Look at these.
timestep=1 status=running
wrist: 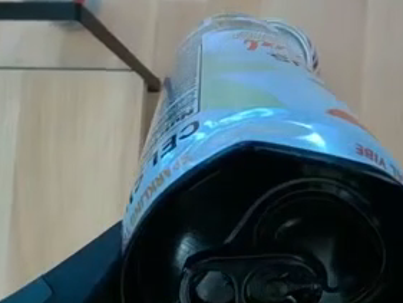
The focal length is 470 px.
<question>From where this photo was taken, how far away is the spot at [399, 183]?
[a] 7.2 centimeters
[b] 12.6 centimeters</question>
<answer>a</answer>
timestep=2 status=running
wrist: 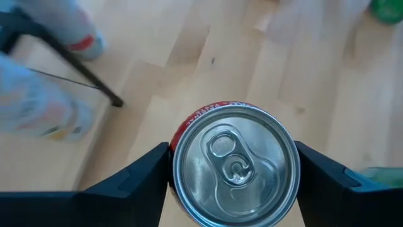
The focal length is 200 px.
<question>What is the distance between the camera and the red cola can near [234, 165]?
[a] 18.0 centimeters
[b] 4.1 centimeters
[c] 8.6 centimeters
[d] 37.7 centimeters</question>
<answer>c</answer>
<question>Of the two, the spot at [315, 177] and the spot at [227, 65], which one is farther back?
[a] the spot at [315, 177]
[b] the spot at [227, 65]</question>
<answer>b</answer>
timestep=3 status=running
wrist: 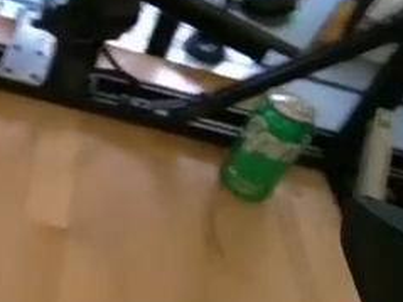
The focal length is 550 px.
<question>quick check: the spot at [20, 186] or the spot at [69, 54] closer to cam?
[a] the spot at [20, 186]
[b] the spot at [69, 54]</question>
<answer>a</answer>
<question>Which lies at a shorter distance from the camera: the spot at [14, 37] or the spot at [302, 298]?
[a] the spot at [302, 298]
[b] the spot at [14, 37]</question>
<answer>a</answer>
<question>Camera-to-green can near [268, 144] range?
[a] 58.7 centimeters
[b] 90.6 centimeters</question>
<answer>a</answer>
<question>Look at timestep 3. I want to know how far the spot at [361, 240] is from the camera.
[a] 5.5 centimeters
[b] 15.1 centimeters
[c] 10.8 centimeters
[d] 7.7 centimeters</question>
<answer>c</answer>
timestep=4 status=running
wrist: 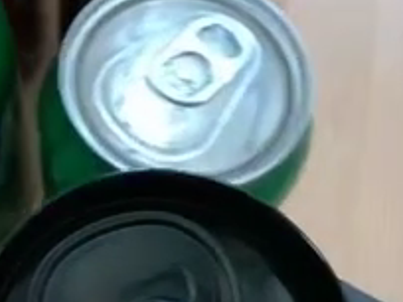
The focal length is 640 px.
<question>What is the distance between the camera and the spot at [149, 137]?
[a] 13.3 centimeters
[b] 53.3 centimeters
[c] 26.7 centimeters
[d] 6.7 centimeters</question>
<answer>a</answer>
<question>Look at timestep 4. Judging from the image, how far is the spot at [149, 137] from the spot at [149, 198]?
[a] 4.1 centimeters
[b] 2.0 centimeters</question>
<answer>a</answer>
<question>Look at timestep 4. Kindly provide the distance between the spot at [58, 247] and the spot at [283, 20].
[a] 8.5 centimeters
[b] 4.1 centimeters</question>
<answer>a</answer>
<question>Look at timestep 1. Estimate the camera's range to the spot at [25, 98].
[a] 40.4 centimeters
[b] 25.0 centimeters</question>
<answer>a</answer>
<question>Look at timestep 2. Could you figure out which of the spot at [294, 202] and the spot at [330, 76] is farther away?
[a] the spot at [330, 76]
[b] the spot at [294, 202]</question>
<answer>a</answer>
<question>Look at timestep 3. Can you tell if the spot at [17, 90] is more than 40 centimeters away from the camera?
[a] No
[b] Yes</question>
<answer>b</answer>
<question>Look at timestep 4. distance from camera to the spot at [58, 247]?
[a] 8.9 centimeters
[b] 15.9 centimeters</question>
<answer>a</answer>
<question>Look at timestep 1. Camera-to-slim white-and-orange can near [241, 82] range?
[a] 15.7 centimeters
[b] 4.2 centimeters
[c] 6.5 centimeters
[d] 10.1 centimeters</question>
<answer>d</answer>
